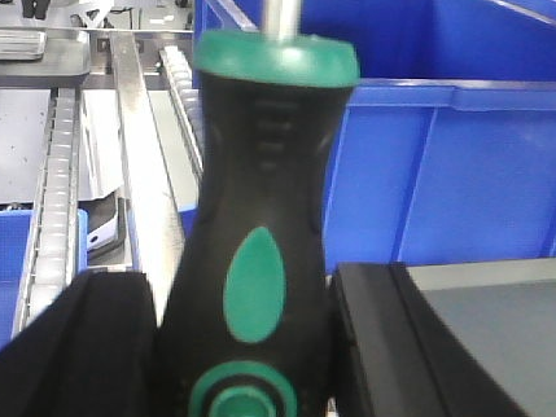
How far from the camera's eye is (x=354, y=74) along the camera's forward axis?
0.096 meters

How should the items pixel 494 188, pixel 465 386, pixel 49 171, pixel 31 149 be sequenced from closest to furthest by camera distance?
pixel 465 386
pixel 494 188
pixel 49 171
pixel 31 149

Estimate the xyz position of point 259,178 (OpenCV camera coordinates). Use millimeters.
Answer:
(-3, -5, 95)

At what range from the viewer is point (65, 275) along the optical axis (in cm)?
50.4

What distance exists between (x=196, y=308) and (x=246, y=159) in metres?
0.024

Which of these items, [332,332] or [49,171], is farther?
[49,171]

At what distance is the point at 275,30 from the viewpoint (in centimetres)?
10.0

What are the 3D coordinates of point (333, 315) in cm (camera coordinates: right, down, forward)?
(0.9, 1.7, 10.4)

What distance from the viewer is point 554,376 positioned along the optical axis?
0.457 meters

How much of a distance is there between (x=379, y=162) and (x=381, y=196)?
0.030m

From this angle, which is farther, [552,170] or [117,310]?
[552,170]

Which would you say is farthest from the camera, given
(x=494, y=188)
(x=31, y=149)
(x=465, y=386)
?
(x=31, y=149)

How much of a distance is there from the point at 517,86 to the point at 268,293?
419mm

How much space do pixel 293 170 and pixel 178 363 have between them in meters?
0.034

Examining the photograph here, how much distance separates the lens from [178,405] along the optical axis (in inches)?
3.89

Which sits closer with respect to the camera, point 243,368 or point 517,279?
point 243,368

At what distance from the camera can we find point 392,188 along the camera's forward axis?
48.9 centimetres

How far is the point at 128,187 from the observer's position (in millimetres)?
582

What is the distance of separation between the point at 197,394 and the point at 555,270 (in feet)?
1.711

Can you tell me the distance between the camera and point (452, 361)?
0.089m

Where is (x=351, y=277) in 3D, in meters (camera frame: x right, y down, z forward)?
(0.012, 0.011, 0.108)

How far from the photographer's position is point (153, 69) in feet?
3.518

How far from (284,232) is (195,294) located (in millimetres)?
16
